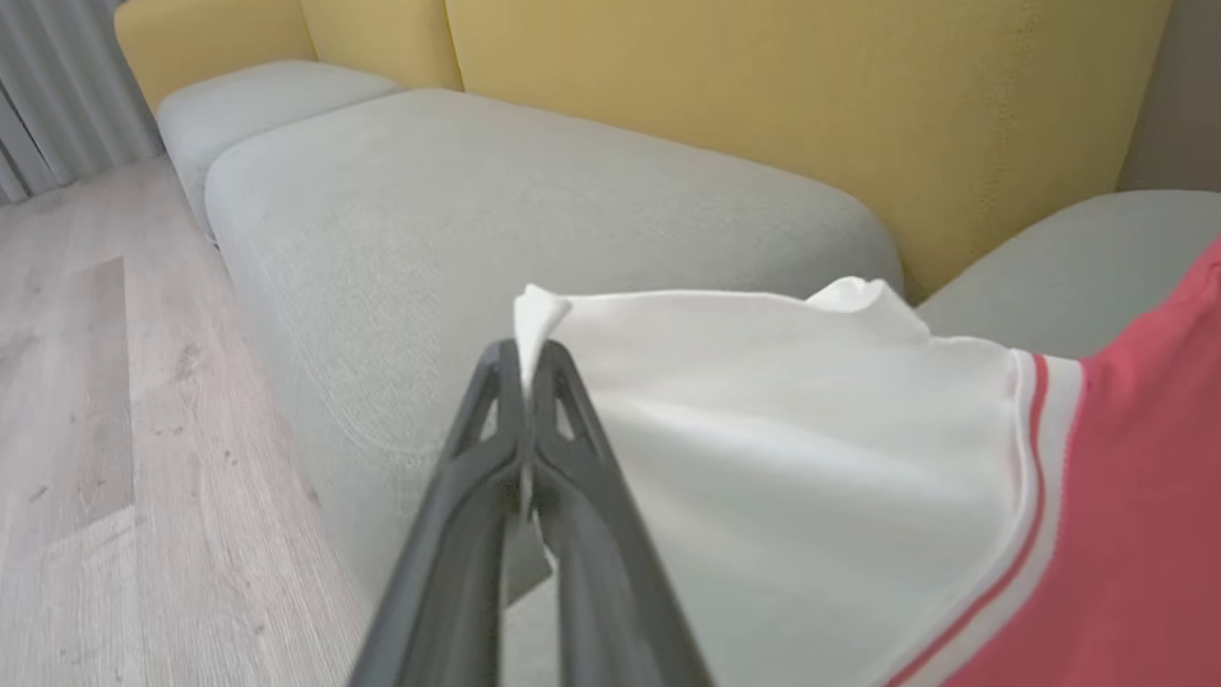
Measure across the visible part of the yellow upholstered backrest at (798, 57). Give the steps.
Real size: about 110.5 cm
Edges: (458, 57), (1152, 57)
Apparent size = 1152 - 458 = 694 px
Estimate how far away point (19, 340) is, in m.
1.477
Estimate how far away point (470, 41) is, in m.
1.295
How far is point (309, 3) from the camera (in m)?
2.140
